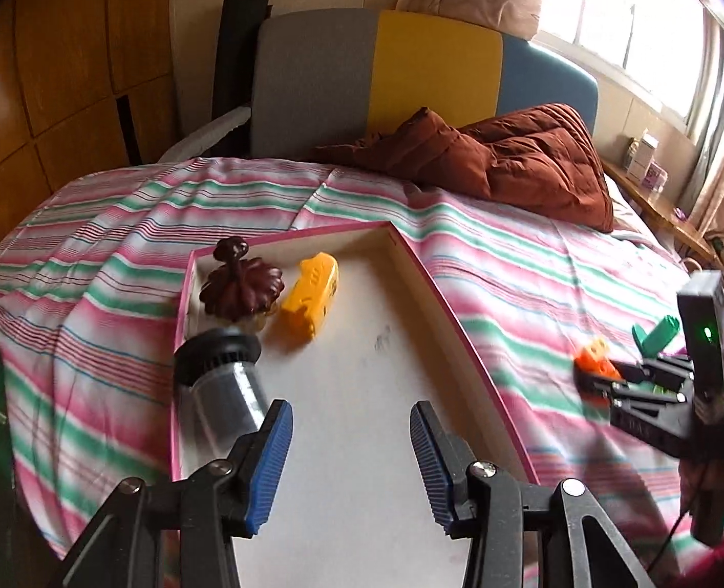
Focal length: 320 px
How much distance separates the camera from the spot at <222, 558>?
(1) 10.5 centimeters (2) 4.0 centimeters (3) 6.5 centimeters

2

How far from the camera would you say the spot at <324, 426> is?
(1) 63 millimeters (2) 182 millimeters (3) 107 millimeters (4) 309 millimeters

2

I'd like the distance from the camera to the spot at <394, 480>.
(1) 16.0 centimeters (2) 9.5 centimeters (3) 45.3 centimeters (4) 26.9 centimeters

1

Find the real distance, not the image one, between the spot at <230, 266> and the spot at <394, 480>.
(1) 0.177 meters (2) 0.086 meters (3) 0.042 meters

1

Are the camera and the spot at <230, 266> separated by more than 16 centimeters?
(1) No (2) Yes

2

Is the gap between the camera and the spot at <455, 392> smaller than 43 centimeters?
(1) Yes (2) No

1

